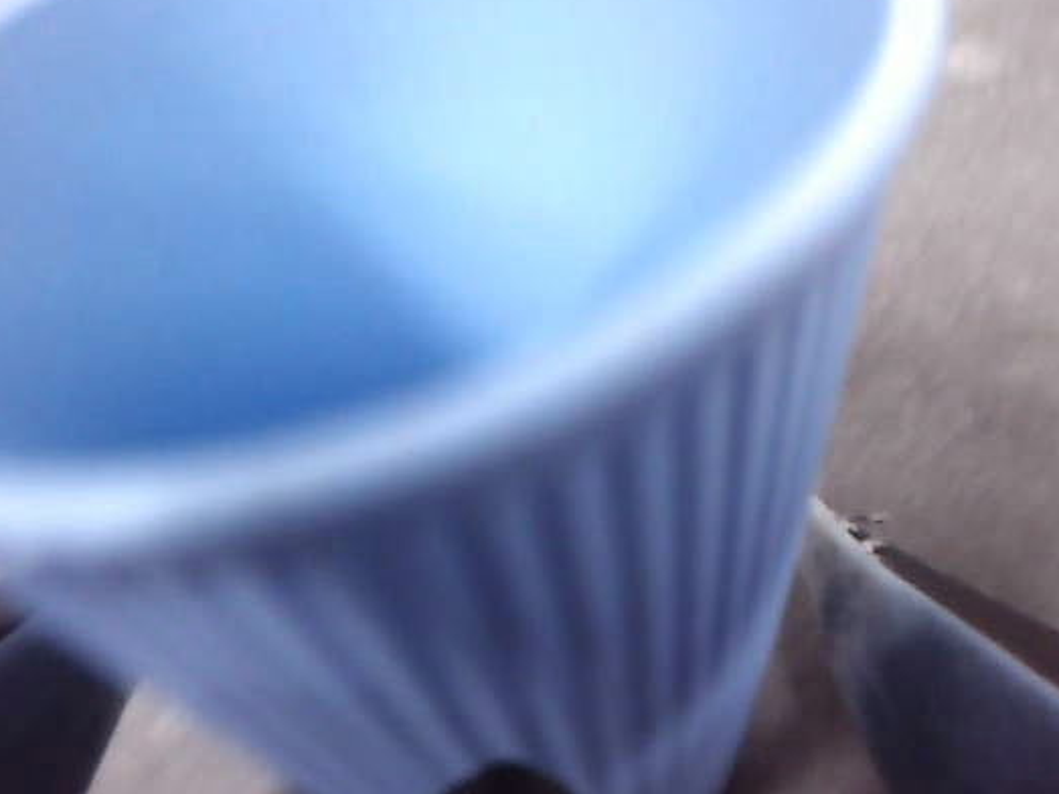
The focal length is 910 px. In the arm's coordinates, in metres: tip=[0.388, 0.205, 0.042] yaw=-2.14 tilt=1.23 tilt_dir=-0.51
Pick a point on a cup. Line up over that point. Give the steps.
Cup: pixel (349, 278)
Spot straight below the gripper: (520, 640)
Error right in the picture ≈ -0.014 m
Error up in the picture ≈ 0.015 m
Picture right, in the arm's axes = (cos(yaw), sin(yaw)) = (cos(-2.14), sin(-2.14)) = (-0.539, -0.842)
Picture up, in the arm's axes = (-sin(yaw), cos(yaw)) = (0.842, -0.539)
Move = error right * picture right + error up * picture up = -0.014 * (-0.539, -0.842) + 0.015 * (0.842, -0.539) = (0.020, 0.004) m
Goal = tip + move = (0.388, 0.205) + (0.020, 0.004) = (0.408, 0.209) m
Distance to move = sqrt(0.020^2 + 0.004^2) = 0.02040 m
Already lined up (within 0.02 m)? 0.02040 >= 0.02, so no
